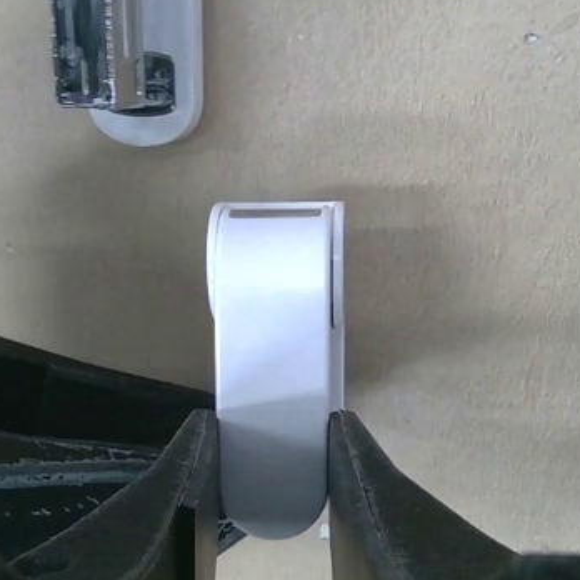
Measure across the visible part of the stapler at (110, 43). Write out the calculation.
Physical size ≈ 3.4 cm
Edges: (52, 43), (202, 43)
Apparent size = 202 − 52 = 150 px
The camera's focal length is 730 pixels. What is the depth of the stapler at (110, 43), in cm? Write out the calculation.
Depth = focal length × physical size ÷ apparent size = 730 × 3.4 ÷ 150 = 16.5 cm
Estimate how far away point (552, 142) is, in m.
0.157
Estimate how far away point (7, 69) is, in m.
0.195
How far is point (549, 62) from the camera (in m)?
0.152
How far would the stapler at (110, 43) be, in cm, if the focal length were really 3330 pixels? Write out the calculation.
Depth = focal length × physical size ÷ apparent size = 3330 × 3.4 ÷ 150 = 75.5 cm
